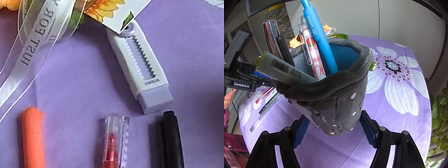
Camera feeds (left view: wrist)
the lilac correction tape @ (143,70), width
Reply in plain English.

Roughly 2.5 centimeters.

